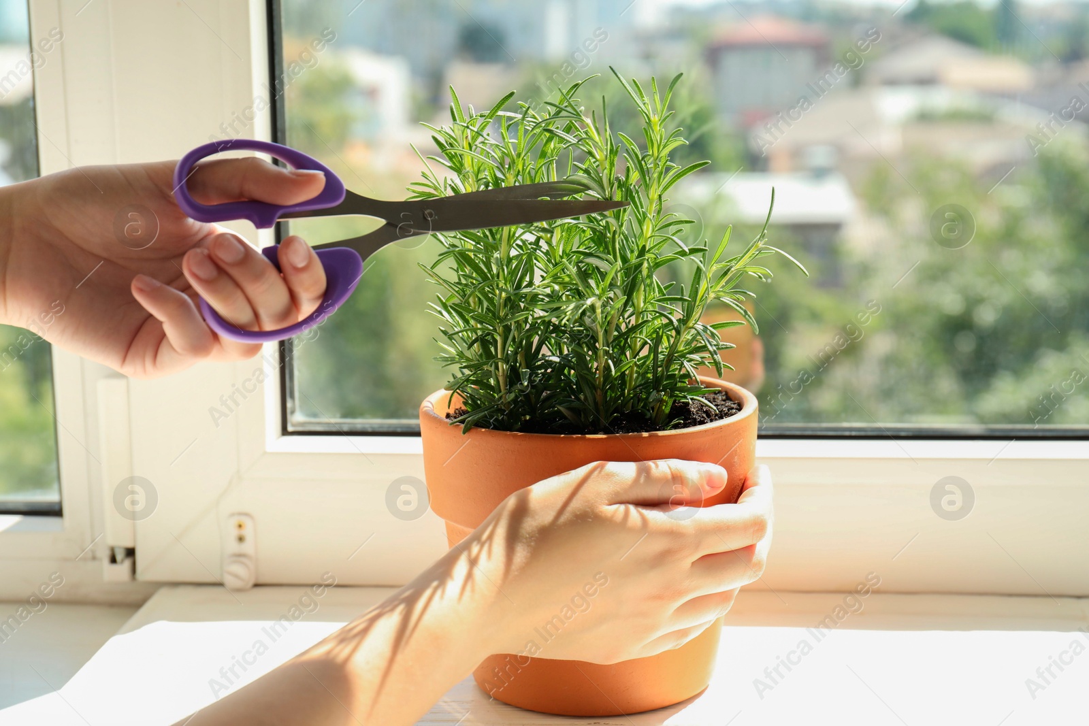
the rosemary plant width across = 5.8 in
the terracotta pot at 547,456 width across = 5.3 in
the rosemary plant distance from lens = 21.3 in
